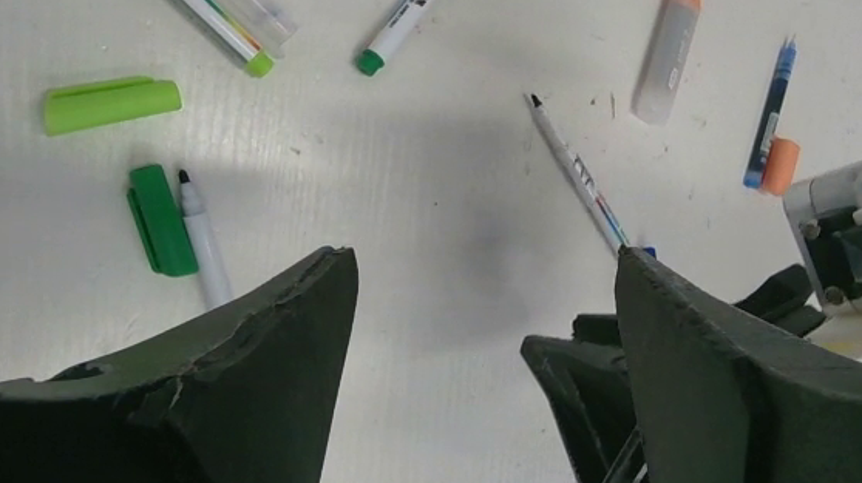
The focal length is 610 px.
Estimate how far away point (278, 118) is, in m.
0.244
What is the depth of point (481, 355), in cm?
31.6
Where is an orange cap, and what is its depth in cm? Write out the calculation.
Pixel: (782, 159)
Edges: (774, 195), (787, 139)
Span in pixels = sqrt((787 - 774)^2 + (195 - 139)^2) = 57 px
Physical span ≈ 4.2 cm
Depth = focal length * physical span / span in pixels = 610 * 4.2 / 57 = 44.9 cm
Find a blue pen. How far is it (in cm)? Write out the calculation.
Pixel: (788, 51)
Edges: (750, 188), (791, 39)
Span in pixels = sqrt((791 - 750)^2 + (188 - 39)^2) = 155 px
Physical span ≈ 12.0 cm
Depth = focal length * physical span / span in pixels = 610 * 12.0 / 155 = 47.2 cm
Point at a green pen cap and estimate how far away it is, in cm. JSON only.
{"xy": [102, 104], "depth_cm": 20.1}
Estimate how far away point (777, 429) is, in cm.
6.6
